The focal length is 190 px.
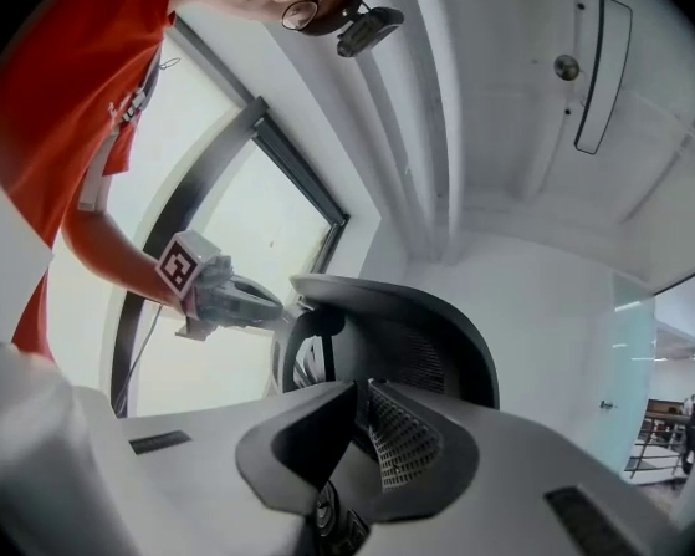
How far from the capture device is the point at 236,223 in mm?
857

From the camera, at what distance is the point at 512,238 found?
1708mm

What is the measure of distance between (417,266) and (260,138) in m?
1.904

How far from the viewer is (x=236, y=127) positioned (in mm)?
662

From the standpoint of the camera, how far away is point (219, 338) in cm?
86.0

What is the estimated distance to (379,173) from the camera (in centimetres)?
126.7

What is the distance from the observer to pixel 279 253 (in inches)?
44.11

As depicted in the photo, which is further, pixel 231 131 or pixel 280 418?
pixel 231 131

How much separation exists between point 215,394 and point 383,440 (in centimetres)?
123.9

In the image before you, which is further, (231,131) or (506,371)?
(506,371)

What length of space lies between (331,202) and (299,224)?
28.6 centimetres

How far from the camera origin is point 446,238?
189.6cm

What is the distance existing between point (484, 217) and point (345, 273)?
1.948 meters

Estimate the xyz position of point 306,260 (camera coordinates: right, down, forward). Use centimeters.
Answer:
(-29.0, -12.3, 131.5)

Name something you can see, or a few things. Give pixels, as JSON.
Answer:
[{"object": "backrest", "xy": [397, 324]}]

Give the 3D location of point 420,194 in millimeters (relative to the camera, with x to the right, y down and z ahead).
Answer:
(564, -654, 1330)

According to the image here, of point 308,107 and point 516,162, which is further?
point 516,162

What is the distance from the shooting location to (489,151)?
1.584 m
